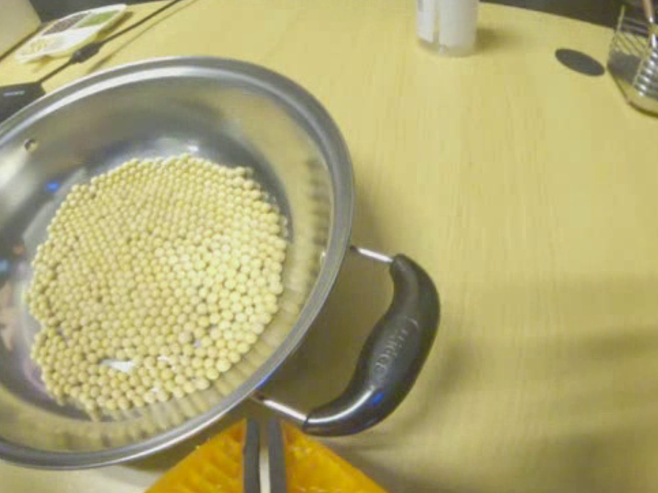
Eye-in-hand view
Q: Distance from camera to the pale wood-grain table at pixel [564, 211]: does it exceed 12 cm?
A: yes
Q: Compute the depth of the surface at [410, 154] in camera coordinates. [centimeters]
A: 30.4 cm
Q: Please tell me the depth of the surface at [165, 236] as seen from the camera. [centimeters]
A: 25.1 cm
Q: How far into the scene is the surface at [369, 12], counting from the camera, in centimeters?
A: 45.3 cm
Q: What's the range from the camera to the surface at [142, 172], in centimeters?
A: 27.1 cm
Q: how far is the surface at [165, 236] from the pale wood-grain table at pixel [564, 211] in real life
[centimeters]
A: 26.6 cm
